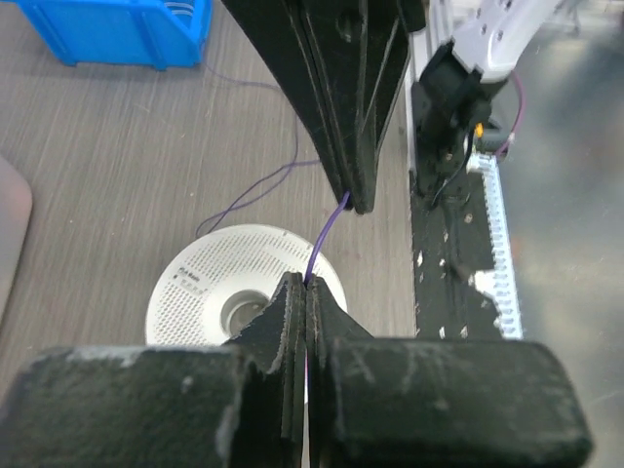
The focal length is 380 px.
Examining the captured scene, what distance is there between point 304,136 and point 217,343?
314mm

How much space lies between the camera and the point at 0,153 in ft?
1.672

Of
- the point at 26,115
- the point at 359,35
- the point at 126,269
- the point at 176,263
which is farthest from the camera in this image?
the point at 26,115

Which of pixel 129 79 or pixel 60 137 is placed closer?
pixel 60 137

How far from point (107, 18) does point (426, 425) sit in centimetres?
62.1

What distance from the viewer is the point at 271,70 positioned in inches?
5.48

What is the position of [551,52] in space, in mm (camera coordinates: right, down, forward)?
(401, -309, 636)

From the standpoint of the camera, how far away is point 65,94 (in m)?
0.553

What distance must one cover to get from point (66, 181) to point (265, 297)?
324 mm

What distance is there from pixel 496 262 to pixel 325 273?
238 millimetres

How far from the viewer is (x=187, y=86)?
1.869ft

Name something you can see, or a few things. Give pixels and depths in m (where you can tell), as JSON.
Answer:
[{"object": "spool", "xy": [197, 292], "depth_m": 0.388}, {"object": "thin purple cable", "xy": [328, 227]}]

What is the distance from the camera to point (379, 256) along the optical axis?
48.3 centimetres

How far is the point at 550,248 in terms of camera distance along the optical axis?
1.639 feet

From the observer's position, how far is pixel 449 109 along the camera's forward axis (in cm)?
44.2

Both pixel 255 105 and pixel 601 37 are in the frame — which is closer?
pixel 255 105

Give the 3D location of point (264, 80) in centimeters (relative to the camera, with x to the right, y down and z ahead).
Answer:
(-7.3, -23.7, 58.1)

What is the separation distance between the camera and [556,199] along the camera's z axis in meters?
0.528
